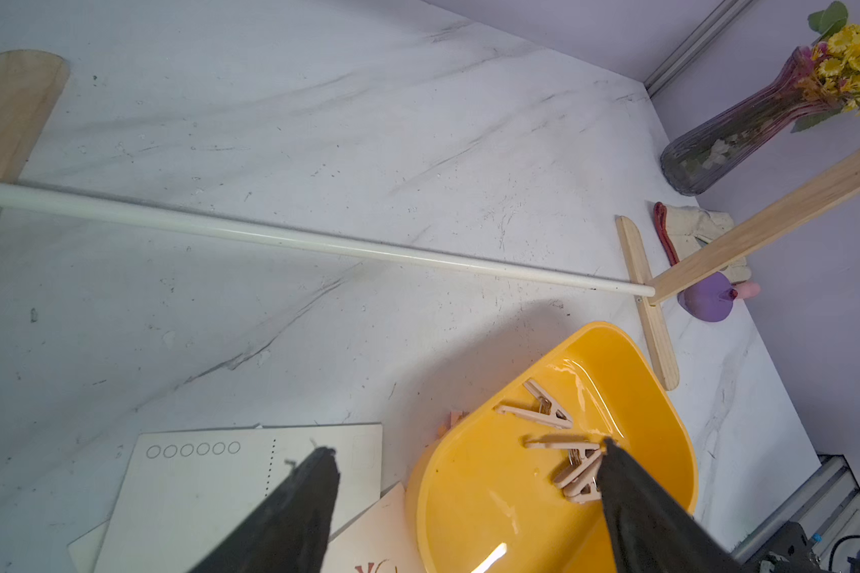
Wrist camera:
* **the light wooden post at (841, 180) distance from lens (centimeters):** 28.2
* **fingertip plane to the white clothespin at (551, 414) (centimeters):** 15.9
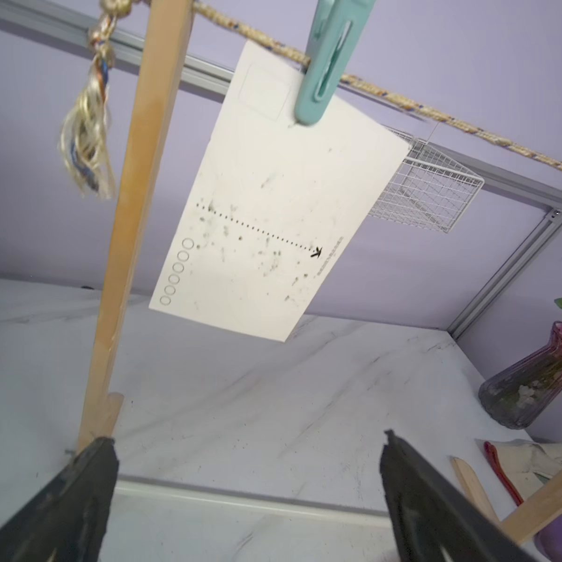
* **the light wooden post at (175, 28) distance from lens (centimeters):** 11.1
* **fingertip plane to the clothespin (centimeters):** 8.5
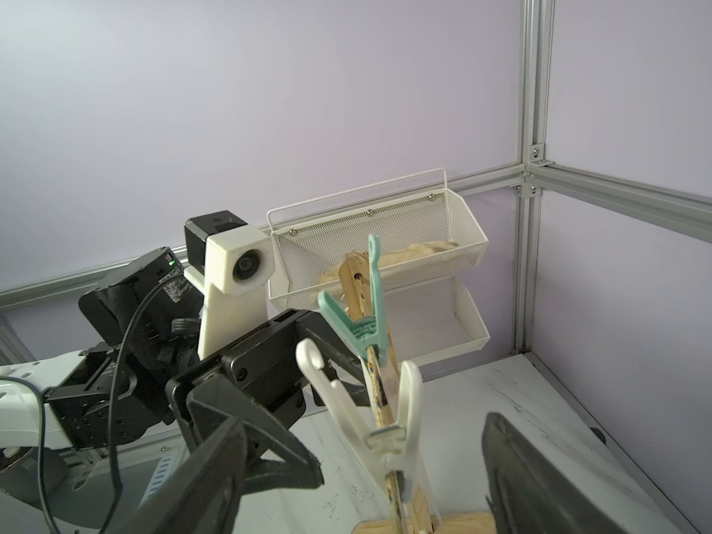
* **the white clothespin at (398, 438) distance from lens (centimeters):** 11.4
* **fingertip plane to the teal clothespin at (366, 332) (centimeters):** 6.0
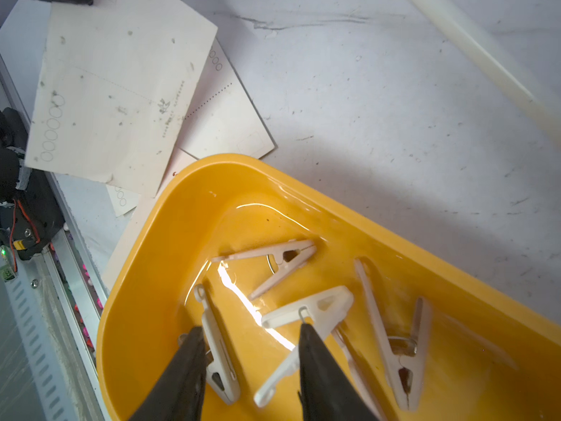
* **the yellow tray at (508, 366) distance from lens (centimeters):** 12.9
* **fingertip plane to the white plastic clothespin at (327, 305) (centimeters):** 4.6
